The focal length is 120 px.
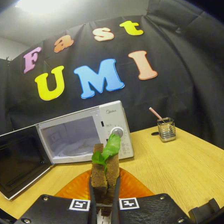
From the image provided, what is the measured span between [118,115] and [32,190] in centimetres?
48.1

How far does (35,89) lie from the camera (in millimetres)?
905

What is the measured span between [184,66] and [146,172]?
0.86 meters

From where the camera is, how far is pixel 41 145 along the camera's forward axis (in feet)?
1.49

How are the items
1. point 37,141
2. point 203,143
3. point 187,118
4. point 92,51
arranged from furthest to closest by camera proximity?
point 92,51
point 187,118
point 37,141
point 203,143

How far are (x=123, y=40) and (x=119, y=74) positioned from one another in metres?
0.40

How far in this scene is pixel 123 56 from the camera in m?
0.83

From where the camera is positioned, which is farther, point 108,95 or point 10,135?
point 108,95

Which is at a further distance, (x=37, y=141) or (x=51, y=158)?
(x=51, y=158)

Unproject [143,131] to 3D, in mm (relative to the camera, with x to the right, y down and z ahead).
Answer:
(215, 146, 770)

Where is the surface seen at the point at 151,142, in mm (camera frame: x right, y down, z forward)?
(199, 171, 540)

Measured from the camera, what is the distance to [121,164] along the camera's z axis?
402mm

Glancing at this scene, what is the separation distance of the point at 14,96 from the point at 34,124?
441 millimetres

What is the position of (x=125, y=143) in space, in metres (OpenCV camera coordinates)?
(0.049, 0.130, 0.412)

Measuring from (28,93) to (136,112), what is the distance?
101.1 cm

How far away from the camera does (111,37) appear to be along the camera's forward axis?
2.750 ft

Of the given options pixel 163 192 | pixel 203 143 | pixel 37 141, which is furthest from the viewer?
pixel 37 141

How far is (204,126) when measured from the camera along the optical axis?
2.131 feet

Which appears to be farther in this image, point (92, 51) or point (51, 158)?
point (92, 51)

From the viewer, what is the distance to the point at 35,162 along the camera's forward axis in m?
0.39

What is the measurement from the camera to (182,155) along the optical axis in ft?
1.12

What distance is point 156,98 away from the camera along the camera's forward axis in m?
0.80

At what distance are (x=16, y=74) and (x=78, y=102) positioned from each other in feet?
2.94
